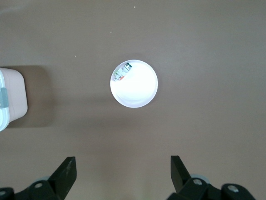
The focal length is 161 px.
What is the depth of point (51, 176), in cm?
11.7
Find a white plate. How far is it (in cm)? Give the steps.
Pixel: (141, 93)
Endpoints: (117, 66), (151, 101)
Apparent size = sqrt((151 - 117)**2 + (101 - 66)**2) = 49 px
True size ~ 18.6 cm
Depth = focal length * true size / apparent size = 161 * 18.6 / 49 = 61.1 cm
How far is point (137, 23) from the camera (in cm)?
60.5
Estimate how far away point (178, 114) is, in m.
0.647
